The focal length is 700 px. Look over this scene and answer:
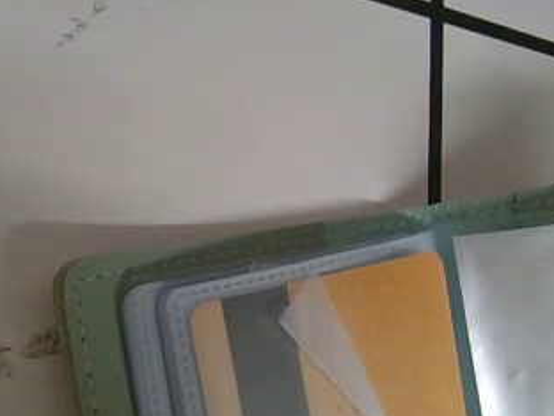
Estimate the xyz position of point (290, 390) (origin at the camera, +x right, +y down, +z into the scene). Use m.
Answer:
(0.002, 0.032, 0.122)

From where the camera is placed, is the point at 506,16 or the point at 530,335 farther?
the point at 506,16

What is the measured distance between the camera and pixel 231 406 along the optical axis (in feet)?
0.383

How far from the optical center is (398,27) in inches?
6.50

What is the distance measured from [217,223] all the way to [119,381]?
3.7 cm

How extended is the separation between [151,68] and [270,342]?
0.182 ft

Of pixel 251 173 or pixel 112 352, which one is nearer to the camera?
pixel 112 352

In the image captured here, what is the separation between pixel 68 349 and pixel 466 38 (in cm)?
11.9

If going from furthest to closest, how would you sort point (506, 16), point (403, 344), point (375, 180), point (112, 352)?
point (506, 16) > point (375, 180) > point (403, 344) > point (112, 352)

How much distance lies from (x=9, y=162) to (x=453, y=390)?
0.308ft

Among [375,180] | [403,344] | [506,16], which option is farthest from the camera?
[506,16]

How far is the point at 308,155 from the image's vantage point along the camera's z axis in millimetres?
148

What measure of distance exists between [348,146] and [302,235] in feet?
0.087

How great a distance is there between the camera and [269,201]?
14.2cm

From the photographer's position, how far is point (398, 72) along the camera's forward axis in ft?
0.536

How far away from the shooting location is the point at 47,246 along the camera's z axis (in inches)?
4.69

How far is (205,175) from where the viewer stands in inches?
5.35

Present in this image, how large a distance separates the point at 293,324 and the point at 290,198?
0.031 meters

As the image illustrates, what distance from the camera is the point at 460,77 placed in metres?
0.173

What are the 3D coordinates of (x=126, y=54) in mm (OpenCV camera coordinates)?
(-28, -28, 132)

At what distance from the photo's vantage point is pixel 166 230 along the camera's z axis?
0.427 feet

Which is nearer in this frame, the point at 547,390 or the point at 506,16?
the point at 547,390

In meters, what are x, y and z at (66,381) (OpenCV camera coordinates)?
(-0.036, 0.030, 0.117)
